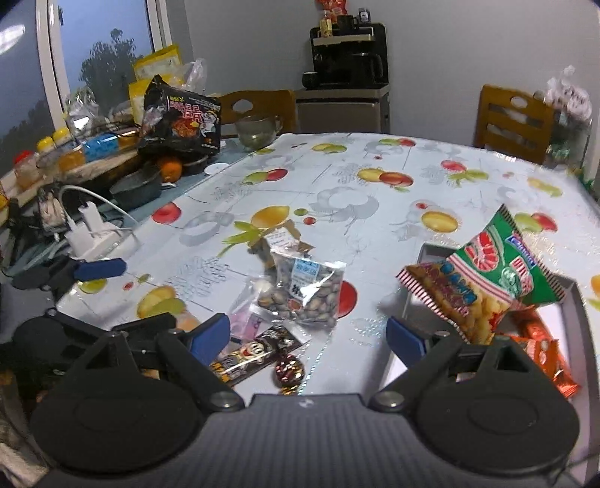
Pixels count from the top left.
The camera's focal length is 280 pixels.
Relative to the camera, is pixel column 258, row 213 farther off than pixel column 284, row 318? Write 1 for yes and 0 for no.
1
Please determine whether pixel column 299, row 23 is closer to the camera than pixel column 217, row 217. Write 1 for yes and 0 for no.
0
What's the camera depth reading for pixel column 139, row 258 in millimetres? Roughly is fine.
370
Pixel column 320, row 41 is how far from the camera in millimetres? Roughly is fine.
1110
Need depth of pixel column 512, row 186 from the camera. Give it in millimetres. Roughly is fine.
424
